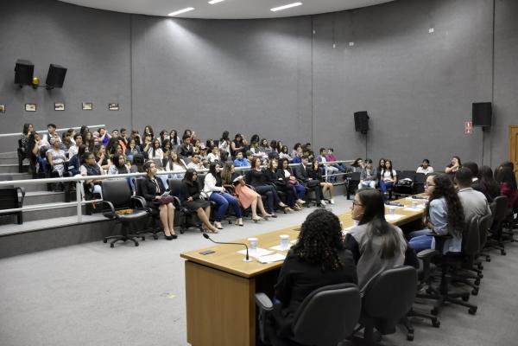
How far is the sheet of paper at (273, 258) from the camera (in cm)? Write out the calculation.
Endpoints: (258, 261), (285, 255)
Actual size ≈ 19.2 cm
Size in the image = √((285 - 258)² + (261 - 255)²) = 28 px
Focal length ≈ 430 px
Distance from the camera = focal length × actual size / size in the image = 430 × 19.2 / 28 = 294.9 cm
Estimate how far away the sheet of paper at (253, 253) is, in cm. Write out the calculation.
Endpoints: (239, 253), (272, 250)
Actual size ≈ 24.8 cm
Size in the image = √((272 - 239)² + (253 - 250)²) = 33 px
Distance from the camera = focal length × actual size / size in the image = 430 × 24.8 / 33 = 323.2 cm
